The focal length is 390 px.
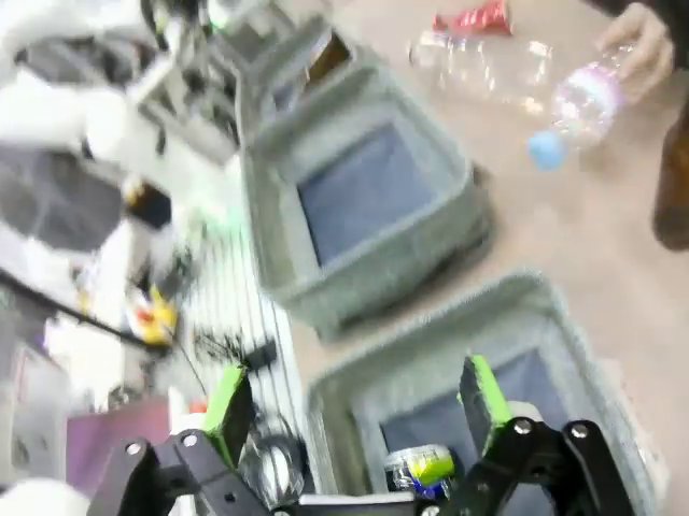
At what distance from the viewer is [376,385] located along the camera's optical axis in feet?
1.17

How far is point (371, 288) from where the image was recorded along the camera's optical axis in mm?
349

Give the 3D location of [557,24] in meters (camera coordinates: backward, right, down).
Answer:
(-0.424, 0.300, -0.343)

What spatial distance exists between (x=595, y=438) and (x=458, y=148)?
0.916 feet

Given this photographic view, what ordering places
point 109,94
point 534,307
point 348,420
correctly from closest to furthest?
point 534,307 → point 348,420 → point 109,94

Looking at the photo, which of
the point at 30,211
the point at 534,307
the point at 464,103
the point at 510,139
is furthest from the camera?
the point at 30,211

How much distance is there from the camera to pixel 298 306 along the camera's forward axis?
34.9 centimetres

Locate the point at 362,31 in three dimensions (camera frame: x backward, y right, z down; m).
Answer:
(-0.682, 0.032, -0.464)

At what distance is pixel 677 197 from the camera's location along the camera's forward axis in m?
0.21

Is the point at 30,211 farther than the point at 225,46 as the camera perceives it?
Yes

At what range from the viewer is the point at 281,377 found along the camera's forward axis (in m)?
0.64

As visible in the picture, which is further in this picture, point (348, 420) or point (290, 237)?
point (290, 237)

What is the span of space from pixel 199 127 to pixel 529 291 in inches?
99.15

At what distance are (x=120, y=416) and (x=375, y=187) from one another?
698 millimetres

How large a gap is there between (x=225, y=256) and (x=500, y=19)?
28.41 inches

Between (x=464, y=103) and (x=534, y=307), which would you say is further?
(x=464, y=103)

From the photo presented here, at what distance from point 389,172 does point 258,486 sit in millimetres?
514

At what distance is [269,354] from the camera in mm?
673

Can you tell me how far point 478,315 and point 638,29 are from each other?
31.1 centimetres

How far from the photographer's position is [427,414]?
330 mm

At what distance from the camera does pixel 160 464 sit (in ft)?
0.31

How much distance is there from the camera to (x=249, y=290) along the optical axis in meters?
0.77

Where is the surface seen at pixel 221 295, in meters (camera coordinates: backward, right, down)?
(-0.818, -0.270, 0.064)
